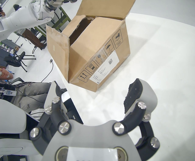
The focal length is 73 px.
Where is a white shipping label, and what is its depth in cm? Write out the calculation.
Location: (105, 68)
Edge pixels: (93, 81), (117, 55)
Span in pixels = √((117 − 93)² + (81 − 55)²) = 35 px
Physical span ≈ 13.2 cm
Depth = focal length × physical span / span in pixels = 73 × 13.2 / 35 = 27.5 cm
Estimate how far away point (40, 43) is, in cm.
236.5
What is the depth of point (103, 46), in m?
0.21
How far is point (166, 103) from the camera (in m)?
0.20
